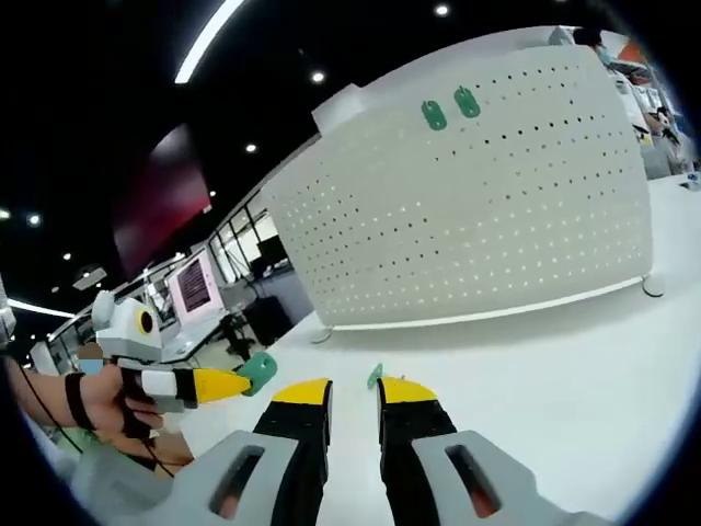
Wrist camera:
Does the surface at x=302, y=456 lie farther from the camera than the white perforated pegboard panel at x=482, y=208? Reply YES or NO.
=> NO
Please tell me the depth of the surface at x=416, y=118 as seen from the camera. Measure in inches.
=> 10.3 in
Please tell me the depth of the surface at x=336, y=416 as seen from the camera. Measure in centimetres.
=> 26.8 cm
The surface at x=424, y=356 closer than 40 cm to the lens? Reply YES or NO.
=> YES
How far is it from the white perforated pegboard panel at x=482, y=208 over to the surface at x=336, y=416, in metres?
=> 0.344 m
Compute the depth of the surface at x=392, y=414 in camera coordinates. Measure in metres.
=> 0.074 m
